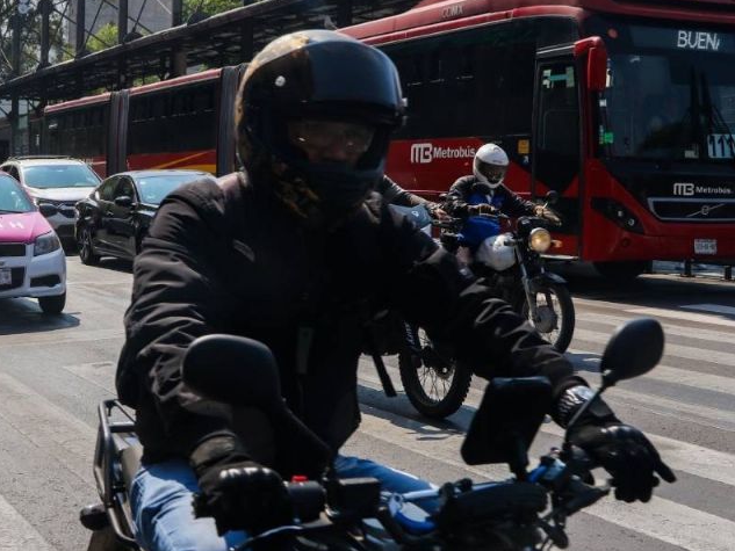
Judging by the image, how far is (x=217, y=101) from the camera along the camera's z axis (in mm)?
23686

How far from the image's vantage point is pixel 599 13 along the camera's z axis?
13772 millimetres

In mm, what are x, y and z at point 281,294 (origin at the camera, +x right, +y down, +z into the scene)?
(-192, 42, 2653)

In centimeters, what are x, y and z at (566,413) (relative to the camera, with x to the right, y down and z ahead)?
(40, 28, 244)

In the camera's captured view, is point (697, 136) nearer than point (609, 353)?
No

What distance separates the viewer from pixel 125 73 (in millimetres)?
40469

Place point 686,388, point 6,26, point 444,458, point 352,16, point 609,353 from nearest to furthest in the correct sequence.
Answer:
point 609,353
point 444,458
point 686,388
point 352,16
point 6,26

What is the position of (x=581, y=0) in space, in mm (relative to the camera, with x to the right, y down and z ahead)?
(2459, -3172, 13791)

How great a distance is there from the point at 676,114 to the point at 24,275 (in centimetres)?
760

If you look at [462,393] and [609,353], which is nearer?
[609,353]

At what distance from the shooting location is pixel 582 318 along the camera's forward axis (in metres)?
12.0

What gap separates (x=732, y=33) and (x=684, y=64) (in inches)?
37.4

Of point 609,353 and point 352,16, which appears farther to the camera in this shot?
point 352,16

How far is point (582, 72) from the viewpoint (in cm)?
1354

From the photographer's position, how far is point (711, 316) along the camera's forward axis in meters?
12.4

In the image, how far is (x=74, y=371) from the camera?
870 cm

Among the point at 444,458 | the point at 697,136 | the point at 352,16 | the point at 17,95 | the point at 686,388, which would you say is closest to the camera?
the point at 444,458

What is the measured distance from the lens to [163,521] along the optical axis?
248 centimetres

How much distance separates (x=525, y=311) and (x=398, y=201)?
134 centimetres

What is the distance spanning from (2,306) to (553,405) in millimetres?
11472

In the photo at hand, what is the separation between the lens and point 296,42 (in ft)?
8.48

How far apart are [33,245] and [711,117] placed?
26.0 feet

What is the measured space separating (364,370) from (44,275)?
14.4 ft
